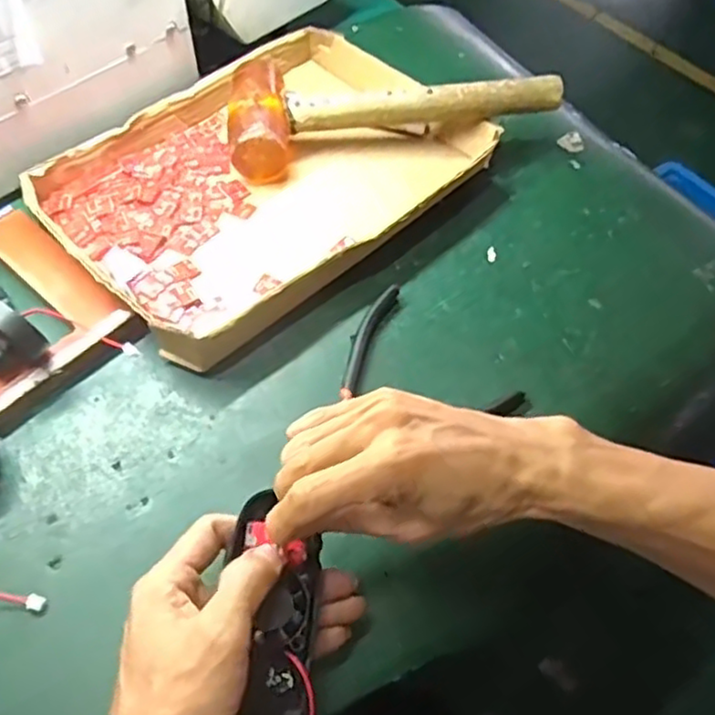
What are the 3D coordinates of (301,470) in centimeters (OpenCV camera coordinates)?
(-2.8, 5.6, 34.0)

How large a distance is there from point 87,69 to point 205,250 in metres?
0.167

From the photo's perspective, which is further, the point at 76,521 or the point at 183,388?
the point at 183,388

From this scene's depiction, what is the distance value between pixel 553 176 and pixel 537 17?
79.07 inches

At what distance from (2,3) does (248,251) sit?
229mm

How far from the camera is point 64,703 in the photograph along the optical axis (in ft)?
1.211

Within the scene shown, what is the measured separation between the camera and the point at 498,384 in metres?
0.475

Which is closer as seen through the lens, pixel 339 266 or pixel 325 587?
pixel 325 587

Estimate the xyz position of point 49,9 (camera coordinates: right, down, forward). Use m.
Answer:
(-0.217, -0.245, 0.483)

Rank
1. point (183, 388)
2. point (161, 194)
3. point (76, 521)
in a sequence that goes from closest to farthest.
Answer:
point (76, 521), point (183, 388), point (161, 194)

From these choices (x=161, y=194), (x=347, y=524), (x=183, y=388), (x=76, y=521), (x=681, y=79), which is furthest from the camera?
(x=681, y=79)

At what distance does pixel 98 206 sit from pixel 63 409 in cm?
17.3

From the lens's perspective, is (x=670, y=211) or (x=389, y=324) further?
(x=670, y=211)

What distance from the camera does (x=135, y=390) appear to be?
467mm

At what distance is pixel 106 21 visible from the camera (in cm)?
52.2

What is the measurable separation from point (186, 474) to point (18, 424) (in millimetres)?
117

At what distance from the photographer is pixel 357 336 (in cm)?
49.1

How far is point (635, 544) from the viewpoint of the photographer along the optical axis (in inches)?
14.27

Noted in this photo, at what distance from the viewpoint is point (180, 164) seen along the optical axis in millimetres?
579

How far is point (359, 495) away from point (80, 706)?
0.666 ft

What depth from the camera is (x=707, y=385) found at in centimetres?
50.1

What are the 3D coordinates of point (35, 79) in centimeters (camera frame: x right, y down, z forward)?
(-23.7, -20.4, 50.5)

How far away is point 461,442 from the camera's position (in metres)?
0.331
